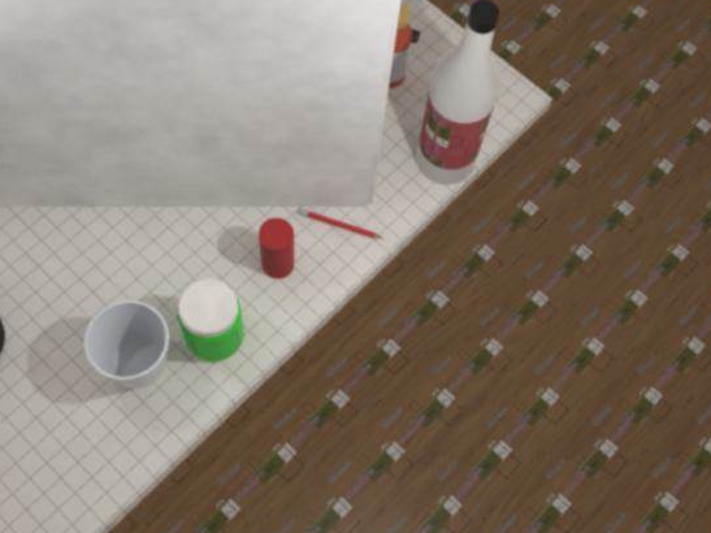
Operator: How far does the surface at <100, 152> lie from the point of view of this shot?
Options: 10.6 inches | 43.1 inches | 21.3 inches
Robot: 43.1 inches
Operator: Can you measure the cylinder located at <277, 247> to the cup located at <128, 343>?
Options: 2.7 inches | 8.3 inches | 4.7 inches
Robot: 8.3 inches
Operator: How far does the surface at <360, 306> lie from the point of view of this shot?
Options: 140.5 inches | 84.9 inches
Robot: 84.9 inches
